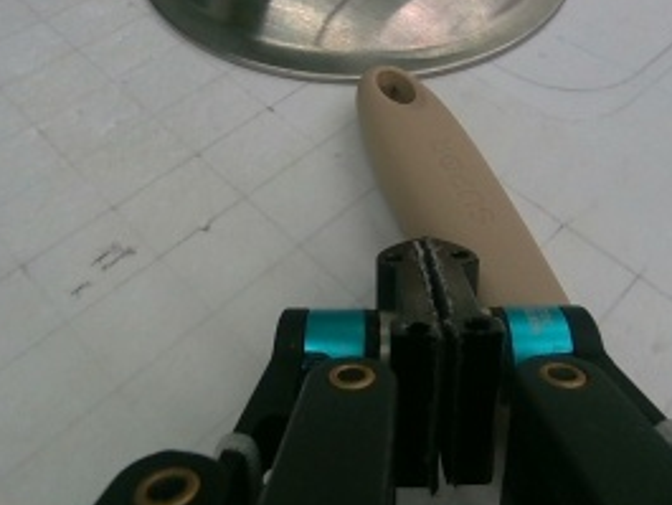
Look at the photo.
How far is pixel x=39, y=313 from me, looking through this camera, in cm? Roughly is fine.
12 cm.
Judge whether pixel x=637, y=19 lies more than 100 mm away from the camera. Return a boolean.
True
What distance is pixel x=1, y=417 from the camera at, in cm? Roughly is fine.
11 cm.
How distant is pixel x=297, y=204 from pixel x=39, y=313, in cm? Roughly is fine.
6 cm.
